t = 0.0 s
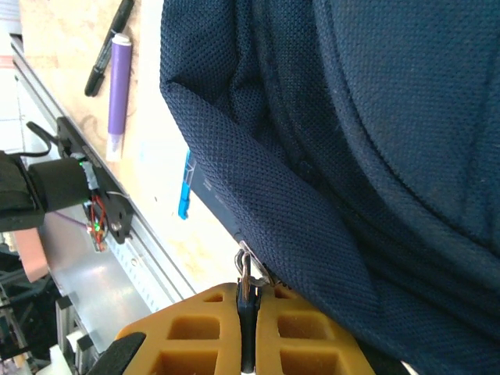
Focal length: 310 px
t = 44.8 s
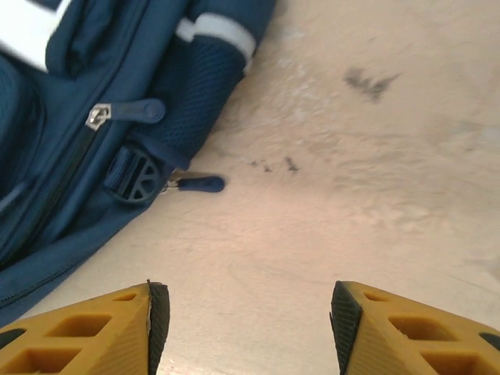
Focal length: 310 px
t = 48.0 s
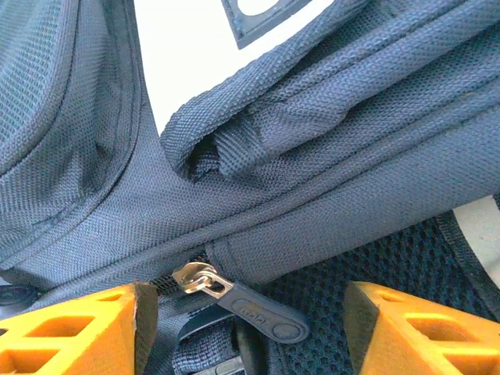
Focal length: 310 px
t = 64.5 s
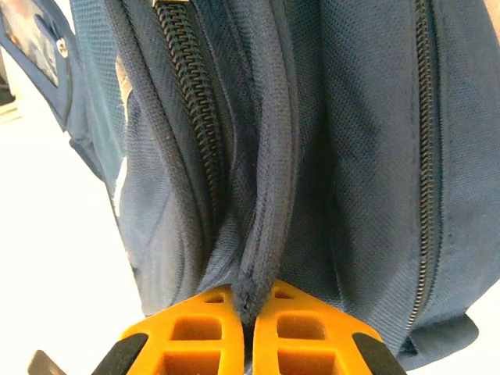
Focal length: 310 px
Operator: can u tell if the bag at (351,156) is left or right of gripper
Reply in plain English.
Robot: Measured against the claw, the bag at (351,156) lies right.
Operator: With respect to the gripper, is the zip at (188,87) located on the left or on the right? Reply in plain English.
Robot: Relative to the end effector, the zip at (188,87) falls on the left.
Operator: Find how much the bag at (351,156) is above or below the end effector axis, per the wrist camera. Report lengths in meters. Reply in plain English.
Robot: On the wrist cam picture, the bag at (351,156) is away from where the fingers aim, vertically, by 0.038 m up.
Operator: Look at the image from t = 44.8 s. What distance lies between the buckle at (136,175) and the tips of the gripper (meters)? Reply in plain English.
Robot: The buckle at (136,175) lies roughly 0.109 m from the fingertips.
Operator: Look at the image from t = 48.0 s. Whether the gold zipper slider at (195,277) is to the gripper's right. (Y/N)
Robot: N.
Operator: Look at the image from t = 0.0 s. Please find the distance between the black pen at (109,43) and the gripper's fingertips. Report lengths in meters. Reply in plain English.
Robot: The distance from the fingertips to the black pen at (109,43) is 0.285 m.
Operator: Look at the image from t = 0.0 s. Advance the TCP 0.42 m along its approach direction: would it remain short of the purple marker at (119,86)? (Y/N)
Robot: N.
